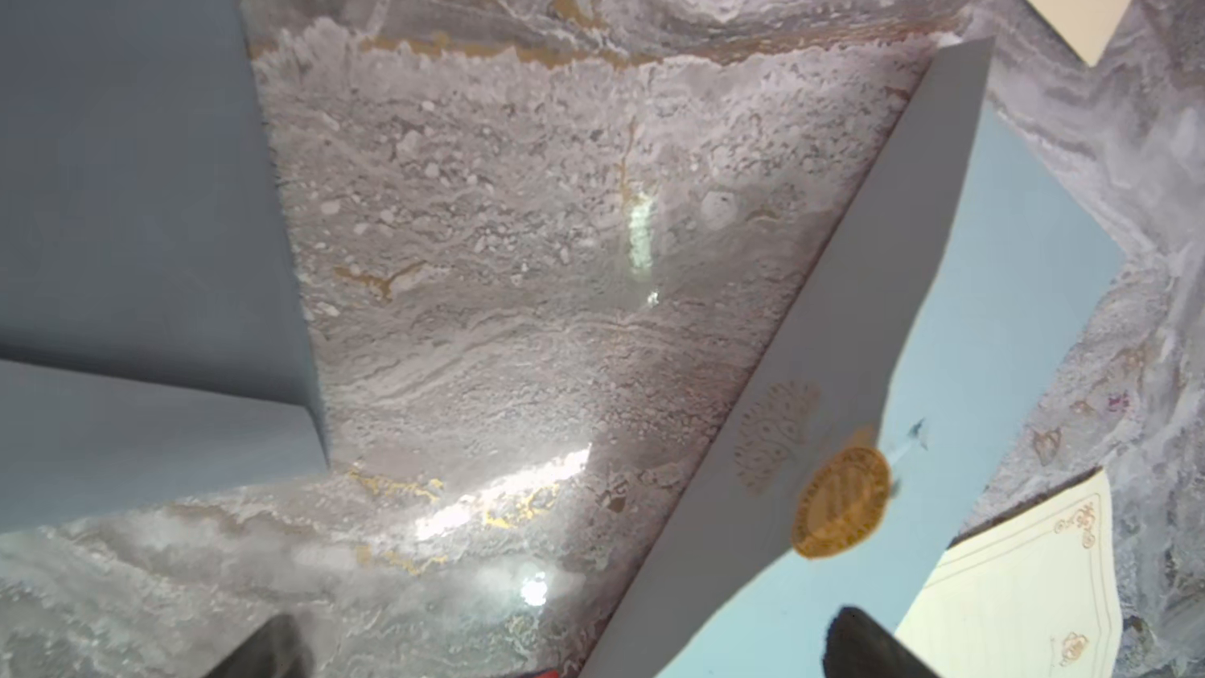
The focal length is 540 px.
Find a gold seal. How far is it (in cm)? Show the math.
Position in the image: (845, 496)
Edges: (801, 553), (884, 456)
Size in pixels = sqrt((884 - 801)^2 + (553 - 456)^2) = 128 px
Real size ≈ 2.4 cm
Depth = focal length * real size / size in pixels = 540 * 2.4 / 128 = 10.1 cm
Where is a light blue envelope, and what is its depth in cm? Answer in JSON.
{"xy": [957, 282], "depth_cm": 17.5}
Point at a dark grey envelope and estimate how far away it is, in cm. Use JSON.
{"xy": [56, 349], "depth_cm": 11.7}
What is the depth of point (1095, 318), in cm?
19.5
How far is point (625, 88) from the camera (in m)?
0.14
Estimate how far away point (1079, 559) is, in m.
0.22
